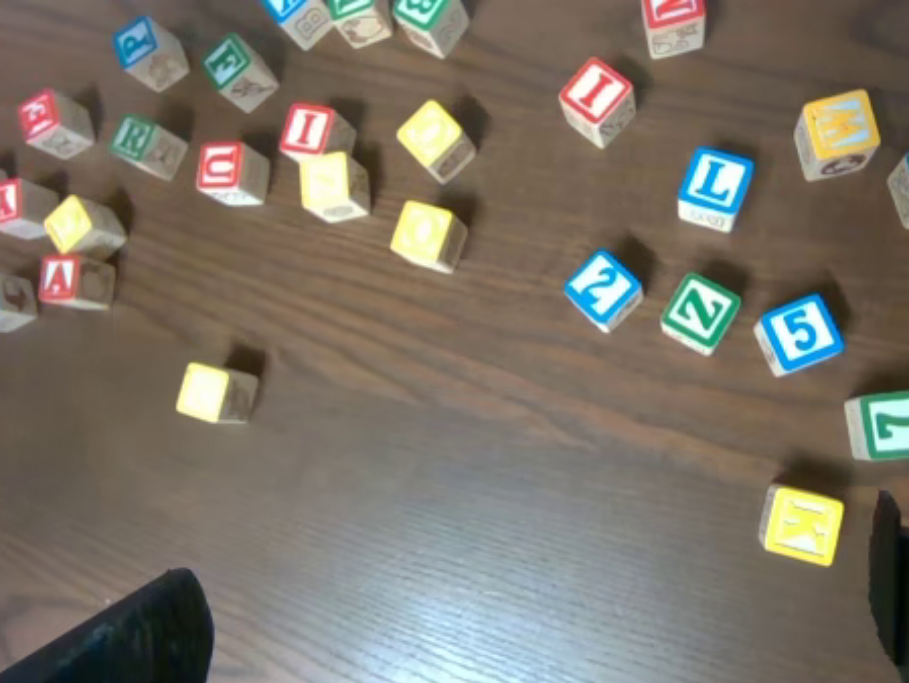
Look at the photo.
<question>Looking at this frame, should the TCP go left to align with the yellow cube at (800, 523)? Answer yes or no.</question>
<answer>No</answer>
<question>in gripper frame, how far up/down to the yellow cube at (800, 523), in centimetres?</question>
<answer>12.4 down</answer>
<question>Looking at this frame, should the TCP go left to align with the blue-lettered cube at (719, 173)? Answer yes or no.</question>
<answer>No</answer>
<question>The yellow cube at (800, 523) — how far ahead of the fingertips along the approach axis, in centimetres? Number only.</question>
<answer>17.4</answer>
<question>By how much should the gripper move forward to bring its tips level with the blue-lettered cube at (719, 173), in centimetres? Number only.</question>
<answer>26.9</answer>
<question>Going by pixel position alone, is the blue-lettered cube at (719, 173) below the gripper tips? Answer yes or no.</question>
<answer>No</answer>
